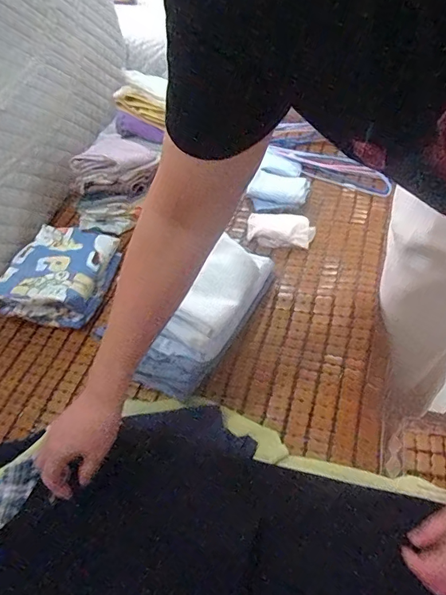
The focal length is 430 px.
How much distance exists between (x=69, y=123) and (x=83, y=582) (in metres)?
0.916

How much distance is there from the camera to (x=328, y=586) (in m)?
0.506

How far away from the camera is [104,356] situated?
454 millimetres

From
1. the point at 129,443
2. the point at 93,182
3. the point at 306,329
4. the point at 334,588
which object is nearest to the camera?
the point at 334,588

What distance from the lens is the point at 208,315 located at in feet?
2.054

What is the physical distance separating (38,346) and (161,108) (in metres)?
0.630

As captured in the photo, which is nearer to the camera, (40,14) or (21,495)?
(21,495)

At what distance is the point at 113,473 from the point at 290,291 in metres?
0.412

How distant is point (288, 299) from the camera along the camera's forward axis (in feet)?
2.452

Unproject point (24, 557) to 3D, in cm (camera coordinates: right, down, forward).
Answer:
(-23.0, 30.2, 48.6)

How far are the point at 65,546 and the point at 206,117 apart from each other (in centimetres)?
50.4

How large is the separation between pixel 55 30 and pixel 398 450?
111.0cm

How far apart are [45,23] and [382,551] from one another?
118.6 centimetres

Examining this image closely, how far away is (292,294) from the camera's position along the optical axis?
0.752m

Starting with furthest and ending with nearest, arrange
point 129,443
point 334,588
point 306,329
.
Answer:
point 306,329
point 129,443
point 334,588

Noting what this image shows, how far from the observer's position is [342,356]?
66.6 centimetres

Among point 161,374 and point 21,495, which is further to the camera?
point 161,374

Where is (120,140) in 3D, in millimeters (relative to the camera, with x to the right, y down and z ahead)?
(-246, -375, 1027)

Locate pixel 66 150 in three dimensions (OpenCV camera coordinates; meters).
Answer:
(-0.358, -0.336, 0.978)

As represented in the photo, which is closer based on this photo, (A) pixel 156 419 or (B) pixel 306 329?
(A) pixel 156 419

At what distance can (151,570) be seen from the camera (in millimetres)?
508

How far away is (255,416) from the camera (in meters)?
0.617

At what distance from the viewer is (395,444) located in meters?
0.591
